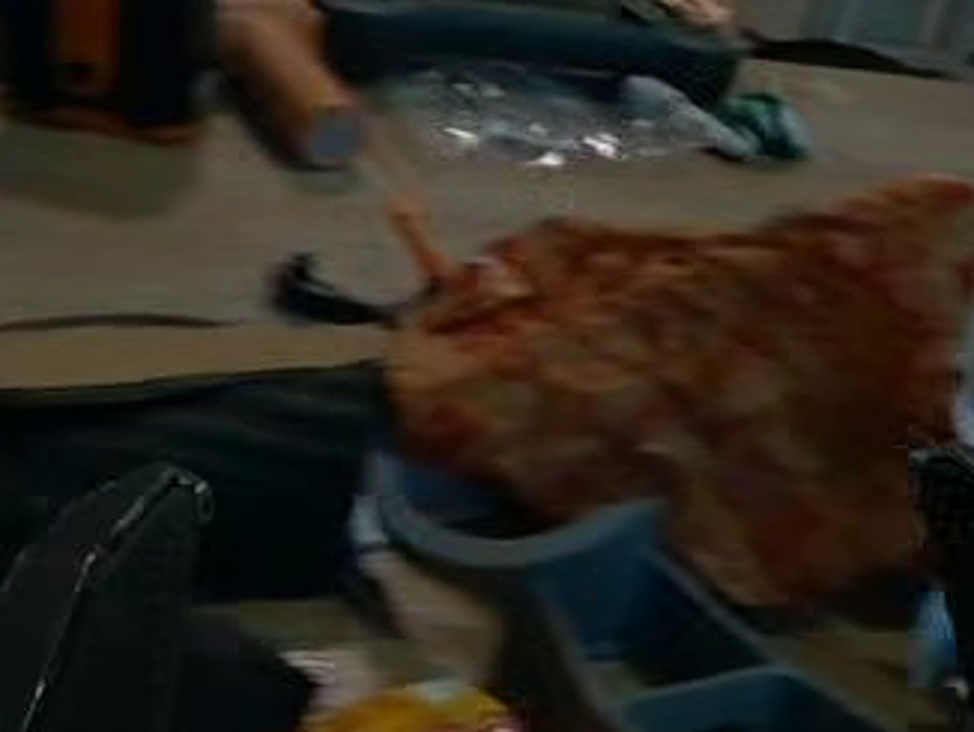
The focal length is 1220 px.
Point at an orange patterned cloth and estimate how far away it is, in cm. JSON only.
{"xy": [751, 377], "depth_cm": 29.7}
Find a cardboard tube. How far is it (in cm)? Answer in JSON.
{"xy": [267, 28], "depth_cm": 52.3}
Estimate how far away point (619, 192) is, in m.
0.512
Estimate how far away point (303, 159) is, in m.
0.483
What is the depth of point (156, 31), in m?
0.458
